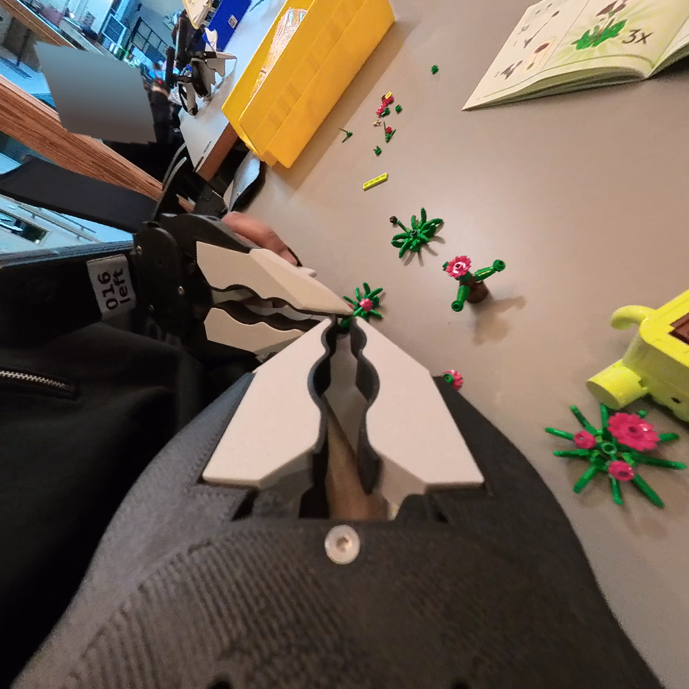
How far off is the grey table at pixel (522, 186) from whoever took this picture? Roughly 21.1 centimetres
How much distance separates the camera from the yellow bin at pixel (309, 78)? Roughly 43.5 centimetres
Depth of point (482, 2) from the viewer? Roughly 31.6 centimetres
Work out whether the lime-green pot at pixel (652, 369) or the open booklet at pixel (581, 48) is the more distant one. The open booklet
